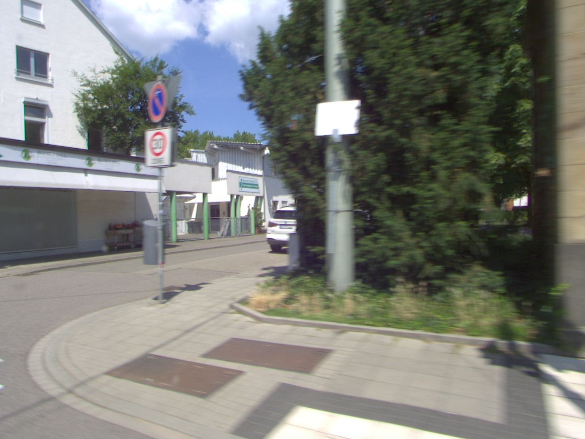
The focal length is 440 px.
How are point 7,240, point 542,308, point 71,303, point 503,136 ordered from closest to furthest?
1. point 542,308
2. point 503,136
3. point 71,303
4. point 7,240

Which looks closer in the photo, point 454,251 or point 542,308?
point 542,308

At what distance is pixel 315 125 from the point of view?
6418 millimetres

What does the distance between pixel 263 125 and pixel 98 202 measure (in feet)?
39.7

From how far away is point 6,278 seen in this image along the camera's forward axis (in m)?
10.6

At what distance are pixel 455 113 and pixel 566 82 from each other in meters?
2.45

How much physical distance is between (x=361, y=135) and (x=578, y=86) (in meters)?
2.48

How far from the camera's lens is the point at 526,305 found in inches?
221

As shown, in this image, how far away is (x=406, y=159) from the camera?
6.22m

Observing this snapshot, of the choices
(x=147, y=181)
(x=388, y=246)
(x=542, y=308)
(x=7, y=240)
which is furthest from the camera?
(x=147, y=181)

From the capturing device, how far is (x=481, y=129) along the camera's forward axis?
5539 mm

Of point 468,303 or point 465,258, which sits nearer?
point 468,303

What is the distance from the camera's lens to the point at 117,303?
7462mm

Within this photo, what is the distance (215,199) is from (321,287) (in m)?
29.2

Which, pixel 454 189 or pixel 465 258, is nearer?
pixel 454 189

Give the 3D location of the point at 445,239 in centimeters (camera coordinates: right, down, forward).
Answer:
(185, 24, 571)

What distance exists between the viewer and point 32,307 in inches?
275

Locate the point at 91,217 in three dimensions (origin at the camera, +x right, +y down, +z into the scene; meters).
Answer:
(-8.13, -0.09, 17.17)

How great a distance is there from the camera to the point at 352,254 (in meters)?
6.32

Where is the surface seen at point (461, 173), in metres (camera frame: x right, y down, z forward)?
(2.00, -0.53, 5.60)

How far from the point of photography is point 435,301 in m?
5.86

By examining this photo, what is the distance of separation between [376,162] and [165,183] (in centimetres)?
1700

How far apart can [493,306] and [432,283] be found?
2.89ft
